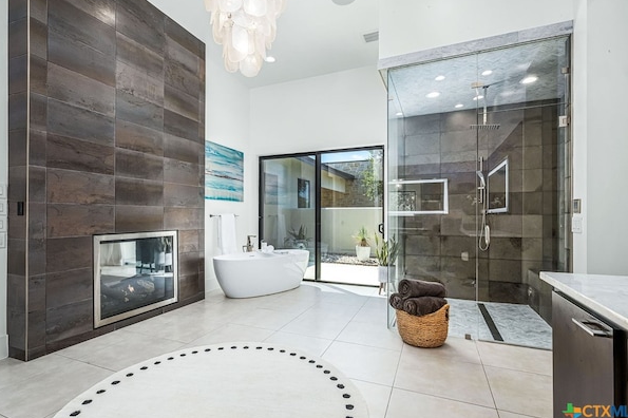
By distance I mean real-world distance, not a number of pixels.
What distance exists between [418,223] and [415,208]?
190mm

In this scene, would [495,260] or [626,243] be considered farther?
[495,260]

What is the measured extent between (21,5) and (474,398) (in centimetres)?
408

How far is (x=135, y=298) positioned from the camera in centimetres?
318

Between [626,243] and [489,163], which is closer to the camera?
[626,243]

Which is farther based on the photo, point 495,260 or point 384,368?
point 495,260

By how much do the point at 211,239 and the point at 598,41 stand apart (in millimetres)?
4339

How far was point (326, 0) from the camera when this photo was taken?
3.18m

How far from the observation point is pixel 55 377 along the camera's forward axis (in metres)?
2.06

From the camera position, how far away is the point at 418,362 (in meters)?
2.24

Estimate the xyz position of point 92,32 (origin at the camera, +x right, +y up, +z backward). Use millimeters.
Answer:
(-1941, 1548, -2746)

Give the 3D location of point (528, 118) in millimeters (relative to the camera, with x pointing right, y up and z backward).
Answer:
(2284, 962, -3321)

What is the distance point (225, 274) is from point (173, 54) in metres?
2.66

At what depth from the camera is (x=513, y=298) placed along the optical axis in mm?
3444

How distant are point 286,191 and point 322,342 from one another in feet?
9.97

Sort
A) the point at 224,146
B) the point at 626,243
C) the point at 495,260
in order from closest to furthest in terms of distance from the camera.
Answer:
the point at 626,243
the point at 495,260
the point at 224,146

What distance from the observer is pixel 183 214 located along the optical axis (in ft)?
12.2

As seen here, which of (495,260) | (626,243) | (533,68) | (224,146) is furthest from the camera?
(224,146)

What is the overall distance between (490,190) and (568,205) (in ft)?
3.39

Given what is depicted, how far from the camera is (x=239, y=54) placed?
198cm

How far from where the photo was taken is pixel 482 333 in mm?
2788

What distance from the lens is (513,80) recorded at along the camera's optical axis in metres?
3.07

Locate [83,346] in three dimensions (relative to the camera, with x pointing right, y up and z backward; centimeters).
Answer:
(-186, -111, -254)
